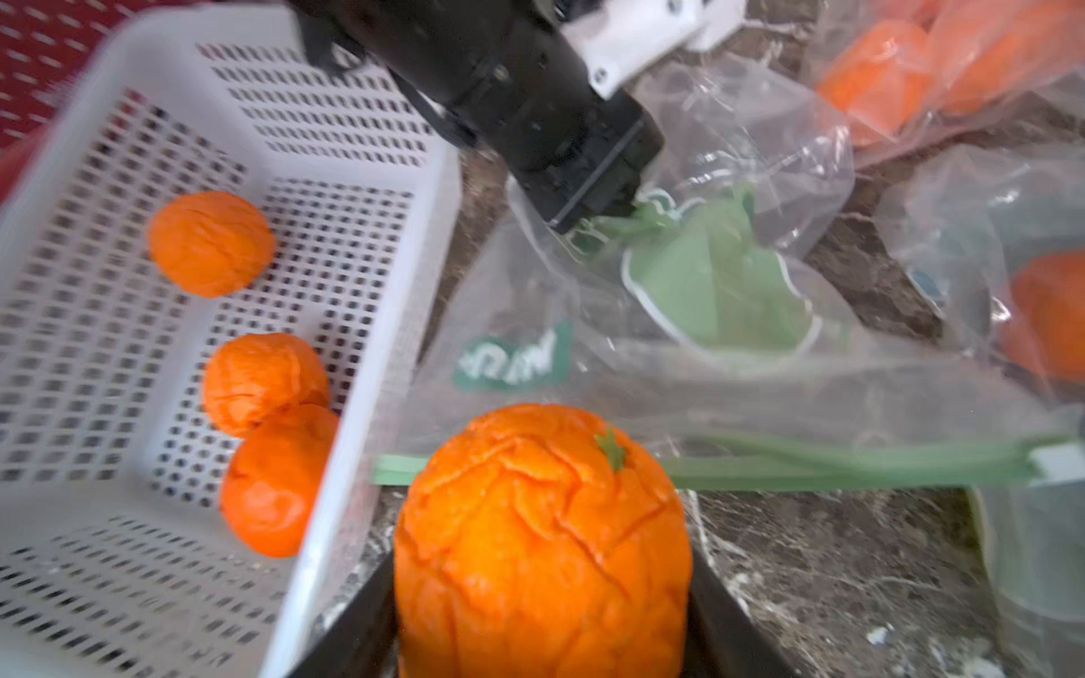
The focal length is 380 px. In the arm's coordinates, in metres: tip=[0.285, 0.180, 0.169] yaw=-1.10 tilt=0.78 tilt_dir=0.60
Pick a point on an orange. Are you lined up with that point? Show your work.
Orange: pixel (541, 541)
Going straight down, the gripper lands at: (543, 553)
Offset right in the picture ~ 0.003 m
Offset up in the picture ~ 0.008 m
Picture right, in the arm's axes = (cos(yaw), sin(yaw)) = (cos(-1.10), sin(-1.10)) = (0.454, -0.891)
Picture up, in the arm's axes = (-sin(yaw), cos(yaw)) = (0.891, 0.454)
Move = offset right * picture right + offset up * picture up = 0.003 * (0.454, -0.891) + 0.008 * (0.891, 0.454) = (0.008, 0.001) m
New position = tip + move = (0.285, 0.180) + (0.008, 0.001) = (0.293, 0.181) m
Length of the move = sqrt(0.008**2 + 0.001**2) = 0.008 m
Lined up (within 0.02 m)? 0.008 < 0.02, so yes
